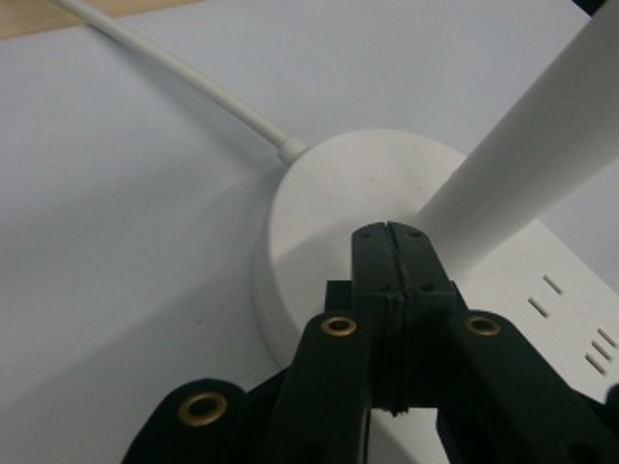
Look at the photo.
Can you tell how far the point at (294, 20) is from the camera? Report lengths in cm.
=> 21.5 centimetres
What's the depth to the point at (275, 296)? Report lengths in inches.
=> 4.4 inches
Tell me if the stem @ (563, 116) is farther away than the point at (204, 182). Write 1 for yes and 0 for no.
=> 0
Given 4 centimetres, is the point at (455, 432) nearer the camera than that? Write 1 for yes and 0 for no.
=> 0
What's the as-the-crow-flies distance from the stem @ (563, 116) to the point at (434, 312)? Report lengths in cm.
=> 4.2 centimetres
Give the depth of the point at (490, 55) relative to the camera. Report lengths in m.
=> 0.254 metres
